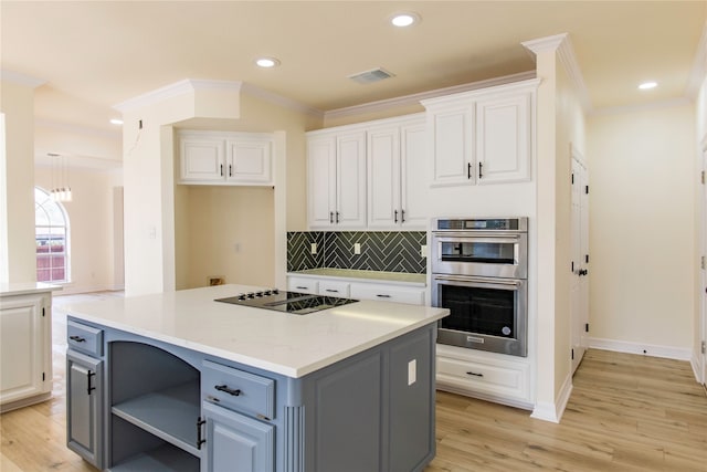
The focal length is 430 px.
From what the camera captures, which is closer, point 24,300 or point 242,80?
point 24,300

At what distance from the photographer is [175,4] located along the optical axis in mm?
2568

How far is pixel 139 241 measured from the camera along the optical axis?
176 inches

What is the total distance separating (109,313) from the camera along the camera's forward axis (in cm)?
231

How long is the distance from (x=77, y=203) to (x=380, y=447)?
920 centimetres

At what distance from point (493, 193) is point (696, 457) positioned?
2047 mm

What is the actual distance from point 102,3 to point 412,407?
2.90 m

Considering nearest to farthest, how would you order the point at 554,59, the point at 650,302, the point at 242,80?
1. the point at 554,59
2. the point at 242,80
3. the point at 650,302

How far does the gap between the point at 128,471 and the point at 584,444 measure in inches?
105

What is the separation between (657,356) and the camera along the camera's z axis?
451cm

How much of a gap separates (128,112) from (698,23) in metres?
4.96

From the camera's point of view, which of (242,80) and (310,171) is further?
(310,171)

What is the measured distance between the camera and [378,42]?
10.1 feet

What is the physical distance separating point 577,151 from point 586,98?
2.40 ft

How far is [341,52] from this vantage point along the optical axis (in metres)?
3.27

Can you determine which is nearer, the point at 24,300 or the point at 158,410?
the point at 158,410

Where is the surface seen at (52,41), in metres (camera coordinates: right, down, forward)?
(-2.15, -1.39, 3.05)

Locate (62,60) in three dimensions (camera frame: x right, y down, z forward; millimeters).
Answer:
(-2303, -1390, 3387)

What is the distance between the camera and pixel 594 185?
4812 mm

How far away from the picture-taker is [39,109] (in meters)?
4.78

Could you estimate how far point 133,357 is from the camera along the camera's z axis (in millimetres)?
2377

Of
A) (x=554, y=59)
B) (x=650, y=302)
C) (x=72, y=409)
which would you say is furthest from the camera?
(x=650, y=302)

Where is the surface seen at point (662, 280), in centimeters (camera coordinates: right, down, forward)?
(326, 47, 452)
